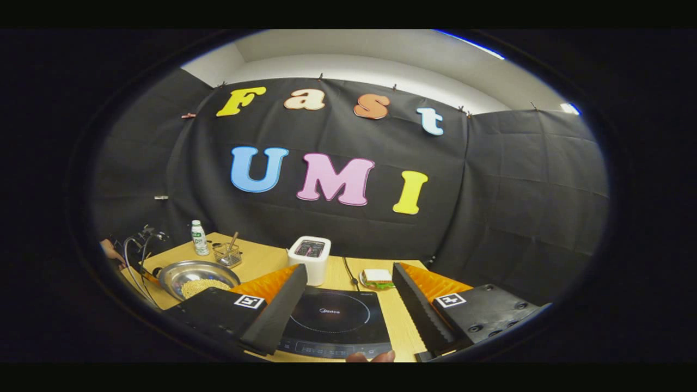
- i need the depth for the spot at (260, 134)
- 0.757 metres or so.
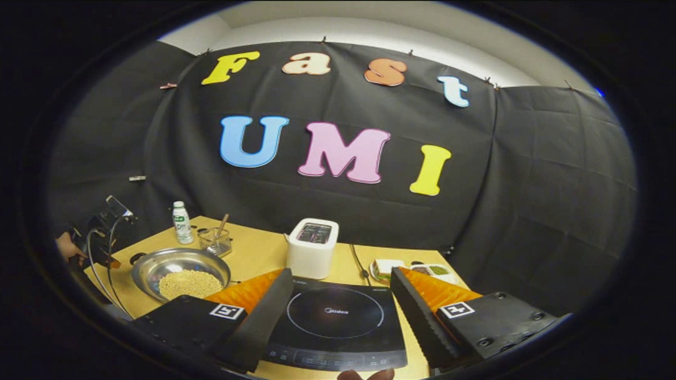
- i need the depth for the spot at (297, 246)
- 0.437 metres or so.
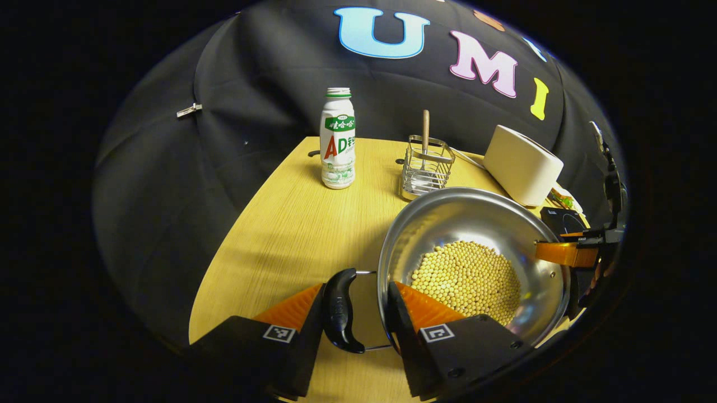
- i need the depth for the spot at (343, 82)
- 0.459 metres or so.
